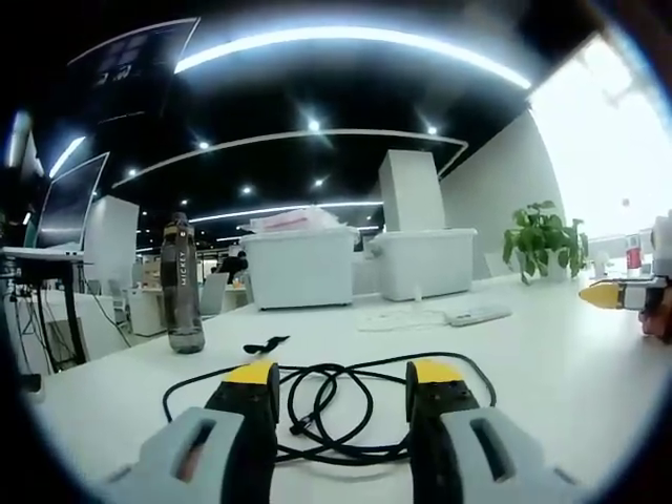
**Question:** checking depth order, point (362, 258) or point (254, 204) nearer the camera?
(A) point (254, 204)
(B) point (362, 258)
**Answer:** B

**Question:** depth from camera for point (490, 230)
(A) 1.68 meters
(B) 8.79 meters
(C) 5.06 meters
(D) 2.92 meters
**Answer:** D

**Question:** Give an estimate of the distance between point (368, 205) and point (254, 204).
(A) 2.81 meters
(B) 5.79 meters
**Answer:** A

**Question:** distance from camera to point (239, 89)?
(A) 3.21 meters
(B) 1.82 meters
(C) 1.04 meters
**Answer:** B

